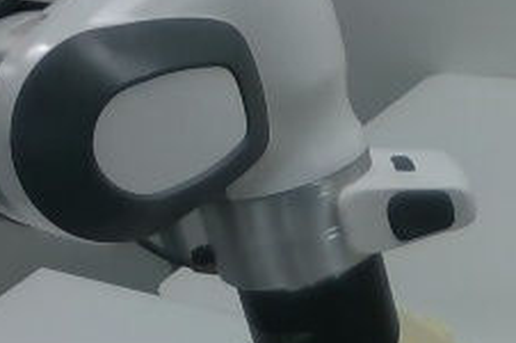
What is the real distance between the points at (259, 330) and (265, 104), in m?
0.12
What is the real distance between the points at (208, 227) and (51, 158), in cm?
12.0
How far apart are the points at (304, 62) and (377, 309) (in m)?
0.13
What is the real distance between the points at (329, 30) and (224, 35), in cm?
6.1
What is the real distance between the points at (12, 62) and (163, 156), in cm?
7.1
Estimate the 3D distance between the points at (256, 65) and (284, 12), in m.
0.03
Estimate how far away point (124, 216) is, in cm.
57.3
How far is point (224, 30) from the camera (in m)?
0.59
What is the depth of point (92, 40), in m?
0.56
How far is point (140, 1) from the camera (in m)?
0.57
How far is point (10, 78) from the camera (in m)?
0.56
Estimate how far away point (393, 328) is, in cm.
69.4
